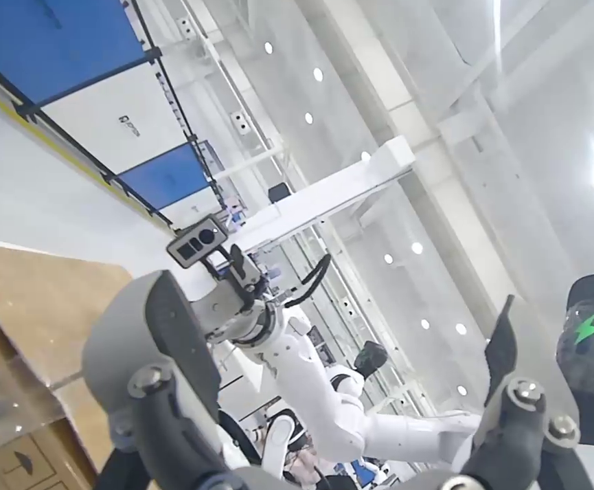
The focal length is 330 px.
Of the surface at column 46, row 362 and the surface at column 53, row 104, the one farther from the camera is the surface at column 53, row 104.
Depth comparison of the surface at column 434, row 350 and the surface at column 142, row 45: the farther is the surface at column 434, row 350.
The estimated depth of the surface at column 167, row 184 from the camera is 16 ft.
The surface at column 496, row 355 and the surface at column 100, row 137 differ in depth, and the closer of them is the surface at column 496, row 355.
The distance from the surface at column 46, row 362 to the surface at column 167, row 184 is 16 ft.
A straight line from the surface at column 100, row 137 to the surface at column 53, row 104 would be 2 ft long.
